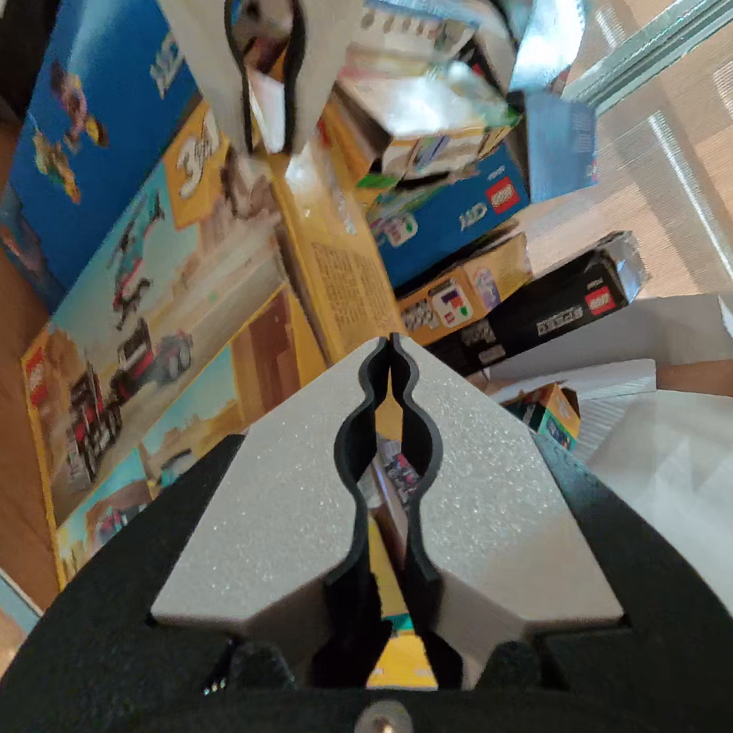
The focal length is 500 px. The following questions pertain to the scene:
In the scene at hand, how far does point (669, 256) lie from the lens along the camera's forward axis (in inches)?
24.60

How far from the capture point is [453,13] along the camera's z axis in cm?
30.9

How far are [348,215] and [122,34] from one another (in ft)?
0.45

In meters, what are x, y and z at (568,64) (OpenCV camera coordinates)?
(0.191, -0.283, 0.474)

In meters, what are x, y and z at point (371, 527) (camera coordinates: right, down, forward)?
(0.002, 0.046, 0.138)

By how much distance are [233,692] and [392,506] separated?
0.297 feet

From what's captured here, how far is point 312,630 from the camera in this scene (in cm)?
6.9

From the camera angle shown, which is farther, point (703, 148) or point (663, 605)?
point (703, 148)

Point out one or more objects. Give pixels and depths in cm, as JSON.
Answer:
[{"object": "open white carton", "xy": [726, 471], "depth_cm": 40.3}]

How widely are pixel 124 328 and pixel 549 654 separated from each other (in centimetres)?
22.4

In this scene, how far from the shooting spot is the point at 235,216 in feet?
0.58

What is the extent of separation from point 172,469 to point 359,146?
0.503ft

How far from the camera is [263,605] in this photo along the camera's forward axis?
0.210 ft

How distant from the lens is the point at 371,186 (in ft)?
0.76

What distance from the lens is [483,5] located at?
1.375 ft

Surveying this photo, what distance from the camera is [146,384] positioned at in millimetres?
218
